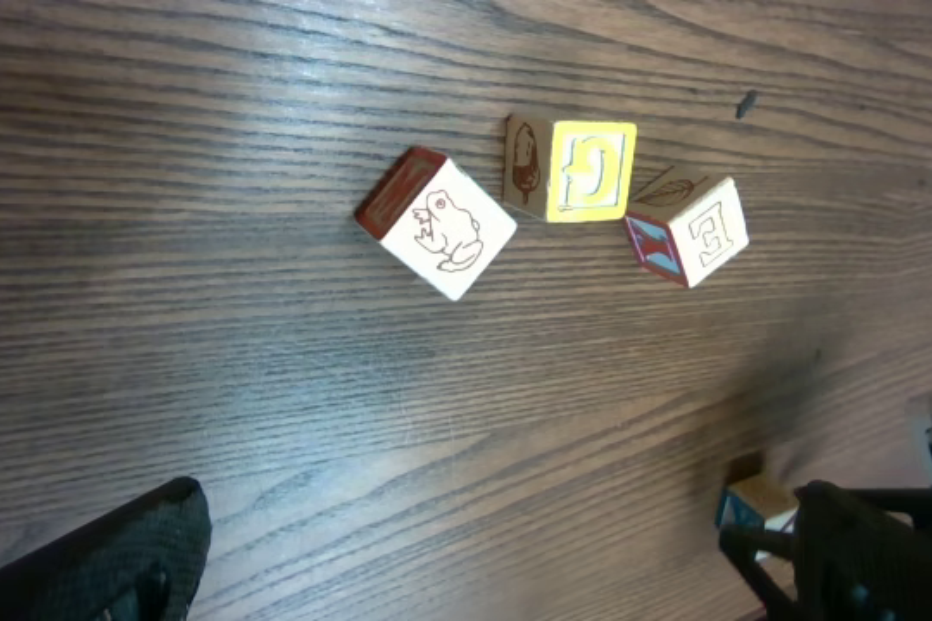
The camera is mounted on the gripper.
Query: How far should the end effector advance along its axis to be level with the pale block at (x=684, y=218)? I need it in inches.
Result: 4.6
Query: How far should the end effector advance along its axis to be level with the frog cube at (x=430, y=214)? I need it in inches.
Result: 3.1
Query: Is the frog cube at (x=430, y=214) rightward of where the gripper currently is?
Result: no
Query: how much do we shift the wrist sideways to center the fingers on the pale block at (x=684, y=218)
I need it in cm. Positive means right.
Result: +6.7
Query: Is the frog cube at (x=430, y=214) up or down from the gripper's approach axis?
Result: up
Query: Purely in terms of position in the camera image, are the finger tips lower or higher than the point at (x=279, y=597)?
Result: higher
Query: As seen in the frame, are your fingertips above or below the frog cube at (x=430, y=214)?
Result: below
